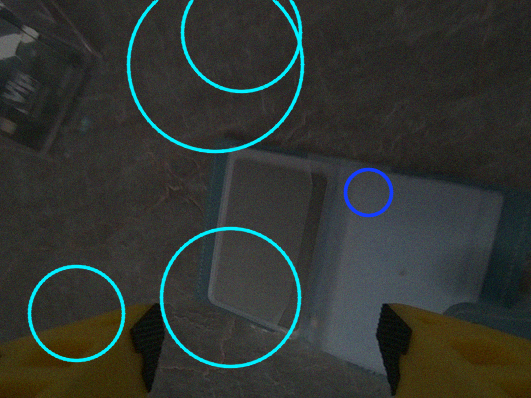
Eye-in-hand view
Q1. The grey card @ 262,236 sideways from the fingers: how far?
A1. Probably 0.004 metres left.

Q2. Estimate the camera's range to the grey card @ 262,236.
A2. Close to 0.180 metres.

